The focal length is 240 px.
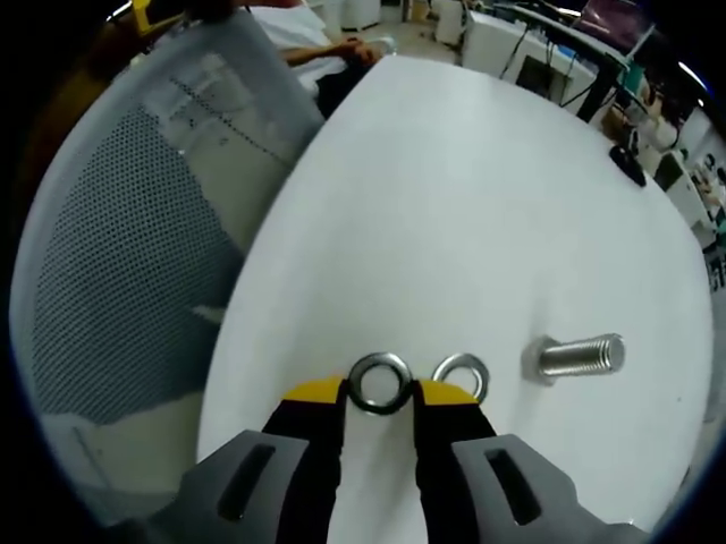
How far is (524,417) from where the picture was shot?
4.29 inches

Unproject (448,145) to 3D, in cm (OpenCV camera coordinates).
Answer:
(6.9, -11.8, 18.6)

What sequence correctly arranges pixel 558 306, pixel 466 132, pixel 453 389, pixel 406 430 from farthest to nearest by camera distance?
pixel 466 132, pixel 558 306, pixel 406 430, pixel 453 389

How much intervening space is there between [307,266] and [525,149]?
244mm

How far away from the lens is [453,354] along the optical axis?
127 millimetres

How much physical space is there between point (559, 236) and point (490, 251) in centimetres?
7.7

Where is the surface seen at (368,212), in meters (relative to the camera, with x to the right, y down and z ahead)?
(-0.002, -0.044, 0.160)

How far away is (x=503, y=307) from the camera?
13.4 cm

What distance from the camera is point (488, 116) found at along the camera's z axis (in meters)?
0.209

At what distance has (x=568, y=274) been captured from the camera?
140mm

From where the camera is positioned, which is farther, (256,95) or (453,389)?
(256,95)

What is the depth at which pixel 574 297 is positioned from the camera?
5.28 inches

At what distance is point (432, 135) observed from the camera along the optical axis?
191 millimetres

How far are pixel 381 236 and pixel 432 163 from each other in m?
0.082

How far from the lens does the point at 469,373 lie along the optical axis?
122 millimetres

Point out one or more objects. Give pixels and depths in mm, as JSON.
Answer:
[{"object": "washer", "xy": [379, 365], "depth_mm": 126}]

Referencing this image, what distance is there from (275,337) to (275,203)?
9.9 cm

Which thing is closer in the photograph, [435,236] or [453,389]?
[453,389]
